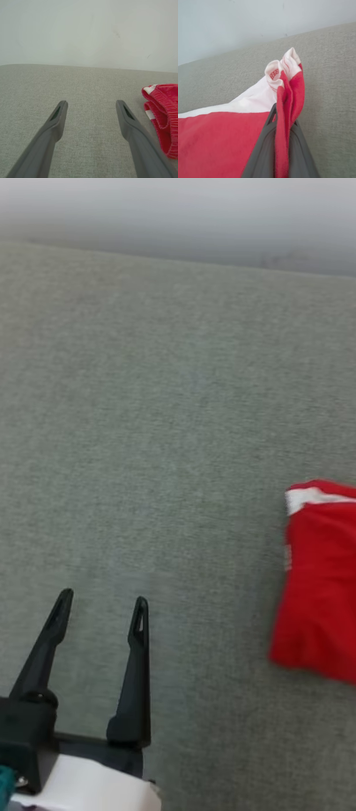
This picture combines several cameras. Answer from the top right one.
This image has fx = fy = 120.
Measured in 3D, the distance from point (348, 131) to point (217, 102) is 20.8 centimeters.
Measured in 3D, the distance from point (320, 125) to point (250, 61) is 18.7 centimeters.
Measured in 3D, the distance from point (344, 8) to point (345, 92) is 28.5 centimeters.
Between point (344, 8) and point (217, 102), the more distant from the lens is point (344, 8).
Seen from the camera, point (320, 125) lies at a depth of 12.9 centimeters.
